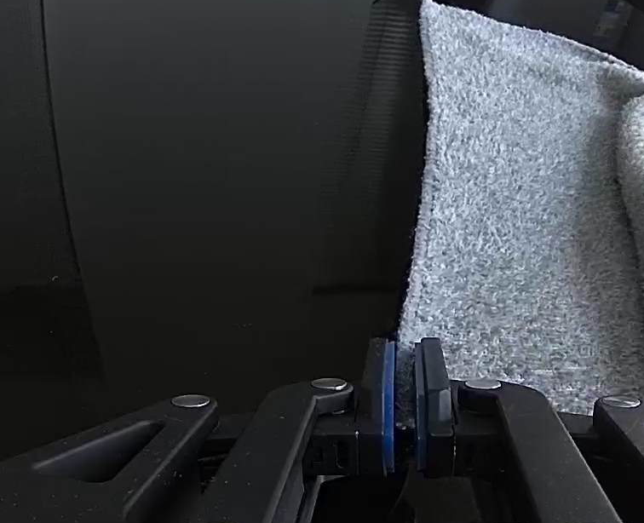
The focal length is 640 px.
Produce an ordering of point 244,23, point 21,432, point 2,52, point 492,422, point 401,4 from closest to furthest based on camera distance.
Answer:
point 492,422 < point 21,432 < point 2,52 < point 244,23 < point 401,4

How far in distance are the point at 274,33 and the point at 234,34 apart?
0.066 feet

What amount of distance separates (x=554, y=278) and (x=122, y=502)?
17.4 centimetres

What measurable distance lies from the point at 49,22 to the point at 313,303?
209 mm

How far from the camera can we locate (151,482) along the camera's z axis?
77mm

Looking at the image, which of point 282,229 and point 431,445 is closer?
point 431,445

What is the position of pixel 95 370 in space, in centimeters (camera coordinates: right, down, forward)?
(-6.3, 3.1, 16.8)

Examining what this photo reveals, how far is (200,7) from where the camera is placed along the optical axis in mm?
312

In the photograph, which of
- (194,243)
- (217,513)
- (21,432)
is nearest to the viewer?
(217,513)

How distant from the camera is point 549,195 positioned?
240 mm

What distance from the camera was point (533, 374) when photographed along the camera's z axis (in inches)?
6.85

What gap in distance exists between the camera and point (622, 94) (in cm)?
29.1

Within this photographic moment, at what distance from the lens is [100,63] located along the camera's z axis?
0.870 feet

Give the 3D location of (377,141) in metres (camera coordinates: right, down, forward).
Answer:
(0.022, -0.048, 0.254)

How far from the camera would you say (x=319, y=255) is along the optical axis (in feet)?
0.683

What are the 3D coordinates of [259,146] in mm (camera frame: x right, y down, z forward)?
(-24, -43, 241)

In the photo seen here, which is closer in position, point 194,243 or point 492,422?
point 492,422

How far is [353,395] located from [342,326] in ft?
0.252

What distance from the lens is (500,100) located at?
283 mm

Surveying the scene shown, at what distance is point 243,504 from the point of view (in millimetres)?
72

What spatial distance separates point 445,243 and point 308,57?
5.04 inches

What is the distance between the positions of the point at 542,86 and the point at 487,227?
0.117 metres

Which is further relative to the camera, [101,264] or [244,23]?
[244,23]
